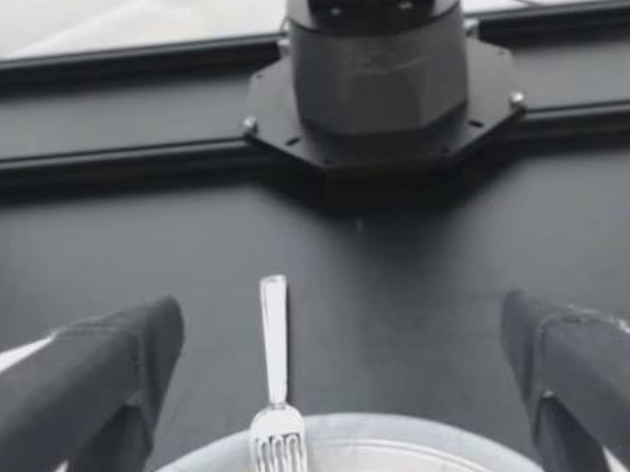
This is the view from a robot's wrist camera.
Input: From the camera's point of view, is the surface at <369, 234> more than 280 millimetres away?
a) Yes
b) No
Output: a
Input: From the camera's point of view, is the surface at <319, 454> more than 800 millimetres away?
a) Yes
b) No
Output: b
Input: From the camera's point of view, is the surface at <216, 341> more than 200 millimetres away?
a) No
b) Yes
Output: b
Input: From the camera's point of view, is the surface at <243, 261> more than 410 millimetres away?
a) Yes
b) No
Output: a
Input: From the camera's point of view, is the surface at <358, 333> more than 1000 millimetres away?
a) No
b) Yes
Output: a
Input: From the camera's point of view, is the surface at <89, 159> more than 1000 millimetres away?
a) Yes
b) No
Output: b
